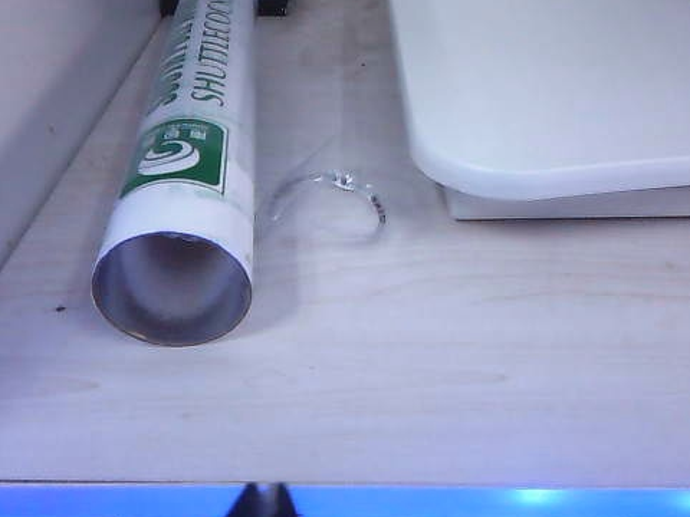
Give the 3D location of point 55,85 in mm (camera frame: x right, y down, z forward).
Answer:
(-180, -108, 402)

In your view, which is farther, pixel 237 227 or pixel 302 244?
pixel 302 244

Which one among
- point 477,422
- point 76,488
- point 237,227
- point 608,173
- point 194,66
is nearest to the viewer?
point 76,488

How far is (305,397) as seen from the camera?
27.6 centimetres

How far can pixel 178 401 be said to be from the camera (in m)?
0.274

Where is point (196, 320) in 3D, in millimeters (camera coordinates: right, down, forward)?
(-68, 28, 296)

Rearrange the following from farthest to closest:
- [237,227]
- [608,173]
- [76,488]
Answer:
1. [608,173]
2. [237,227]
3. [76,488]

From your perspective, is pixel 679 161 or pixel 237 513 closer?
pixel 237 513

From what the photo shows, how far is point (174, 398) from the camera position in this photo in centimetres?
27.4

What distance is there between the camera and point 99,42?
473 mm

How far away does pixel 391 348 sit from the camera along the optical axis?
11.73 inches

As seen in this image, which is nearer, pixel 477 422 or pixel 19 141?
pixel 477 422

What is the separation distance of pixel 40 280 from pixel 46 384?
72 millimetres

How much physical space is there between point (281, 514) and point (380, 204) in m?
0.307

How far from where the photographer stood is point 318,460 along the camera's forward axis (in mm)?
253

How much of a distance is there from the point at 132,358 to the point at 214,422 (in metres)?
0.054

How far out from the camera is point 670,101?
359 mm

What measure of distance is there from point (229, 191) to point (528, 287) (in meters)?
0.155

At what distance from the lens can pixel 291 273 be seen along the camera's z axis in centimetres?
33.8

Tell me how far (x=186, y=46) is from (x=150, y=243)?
6.90 inches

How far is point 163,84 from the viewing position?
0.379m

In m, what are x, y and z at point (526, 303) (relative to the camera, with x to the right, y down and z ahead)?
(0.089, 0.022, 0.321)

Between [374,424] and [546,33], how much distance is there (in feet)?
0.979
